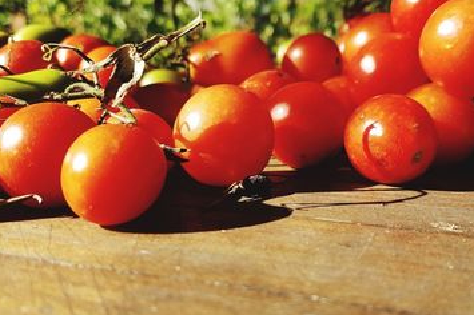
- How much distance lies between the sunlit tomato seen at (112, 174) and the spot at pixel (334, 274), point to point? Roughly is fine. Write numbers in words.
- six centimetres
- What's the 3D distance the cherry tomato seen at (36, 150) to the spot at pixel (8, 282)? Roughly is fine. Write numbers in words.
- five centimetres
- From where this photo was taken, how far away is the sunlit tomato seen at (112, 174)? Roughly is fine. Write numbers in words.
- twenty-four centimetres
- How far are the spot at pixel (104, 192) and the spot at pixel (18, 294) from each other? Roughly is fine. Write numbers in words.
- four centimetres
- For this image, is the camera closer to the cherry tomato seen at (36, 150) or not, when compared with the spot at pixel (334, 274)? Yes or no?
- no
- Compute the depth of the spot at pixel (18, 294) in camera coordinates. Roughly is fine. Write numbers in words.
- twenty centimetres
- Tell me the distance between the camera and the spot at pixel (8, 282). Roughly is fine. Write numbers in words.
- twenty-one centimetres
